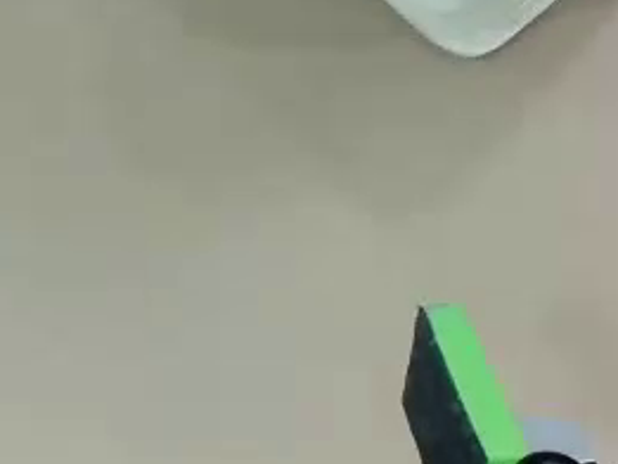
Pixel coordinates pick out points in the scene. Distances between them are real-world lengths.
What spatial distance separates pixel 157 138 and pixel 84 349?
0.111m

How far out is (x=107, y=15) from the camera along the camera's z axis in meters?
0.430

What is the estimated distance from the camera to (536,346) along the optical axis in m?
0.378

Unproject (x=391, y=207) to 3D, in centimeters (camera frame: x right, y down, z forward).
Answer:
(3.9, -1.1, 39.7)

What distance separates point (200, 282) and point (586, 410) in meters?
0.190

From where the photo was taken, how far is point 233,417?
15.54 inches

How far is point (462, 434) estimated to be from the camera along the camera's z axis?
114mm

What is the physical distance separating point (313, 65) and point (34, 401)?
0.218 meters

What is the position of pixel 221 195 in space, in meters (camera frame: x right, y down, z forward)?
(-0.042, -0.017, 0.409)

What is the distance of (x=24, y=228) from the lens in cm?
42.2

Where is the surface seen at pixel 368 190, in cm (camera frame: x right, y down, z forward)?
(2.8, -1.9, 39.9)

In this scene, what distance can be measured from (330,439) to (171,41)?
212 millimetres

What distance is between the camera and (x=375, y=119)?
40.3cm

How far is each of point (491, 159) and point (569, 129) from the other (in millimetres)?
40

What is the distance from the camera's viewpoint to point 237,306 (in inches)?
15.80

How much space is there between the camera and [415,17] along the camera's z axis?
1.303ft

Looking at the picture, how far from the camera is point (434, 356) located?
129 millimetres

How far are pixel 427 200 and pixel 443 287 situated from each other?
0.135 feet
